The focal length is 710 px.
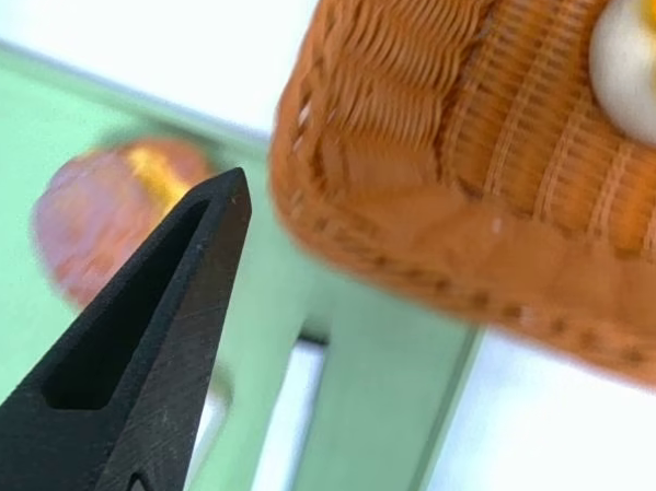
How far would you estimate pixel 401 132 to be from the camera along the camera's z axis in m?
0.279

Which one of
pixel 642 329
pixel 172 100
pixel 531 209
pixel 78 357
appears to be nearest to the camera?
pixel 78 357

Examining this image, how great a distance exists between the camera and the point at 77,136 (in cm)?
35.1

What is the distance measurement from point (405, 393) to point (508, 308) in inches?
4.08

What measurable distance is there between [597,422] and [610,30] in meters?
0.159

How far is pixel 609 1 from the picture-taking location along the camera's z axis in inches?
10.36

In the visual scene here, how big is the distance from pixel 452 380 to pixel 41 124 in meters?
0.227

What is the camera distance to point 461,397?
297 millimetres

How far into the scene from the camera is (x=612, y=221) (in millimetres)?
277

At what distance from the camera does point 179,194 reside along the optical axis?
28.9cm

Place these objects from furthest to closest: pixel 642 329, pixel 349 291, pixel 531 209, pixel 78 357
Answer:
pixel 349 291, pixel 531 209, pixel 642 329, pixel 78 357

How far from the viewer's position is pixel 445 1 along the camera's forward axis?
0.275 meters

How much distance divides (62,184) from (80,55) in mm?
97

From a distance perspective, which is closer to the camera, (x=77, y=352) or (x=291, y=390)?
(x=77, y=352)

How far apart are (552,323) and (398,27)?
0.121 meters

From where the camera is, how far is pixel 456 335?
11.78 inches

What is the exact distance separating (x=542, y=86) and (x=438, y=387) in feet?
0.442

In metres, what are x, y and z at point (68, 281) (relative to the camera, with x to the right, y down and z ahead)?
(-0.096, 0.013, 0.286)

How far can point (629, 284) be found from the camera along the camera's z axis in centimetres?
24.5

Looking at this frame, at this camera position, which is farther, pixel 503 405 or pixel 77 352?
pixel 503 405

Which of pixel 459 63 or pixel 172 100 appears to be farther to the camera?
pixel 172 100

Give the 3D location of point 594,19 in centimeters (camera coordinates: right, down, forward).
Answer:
(11.3, -9.6, 28.5)

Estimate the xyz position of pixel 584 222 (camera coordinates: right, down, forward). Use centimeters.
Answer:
(10.5, -0.9, 27.9)
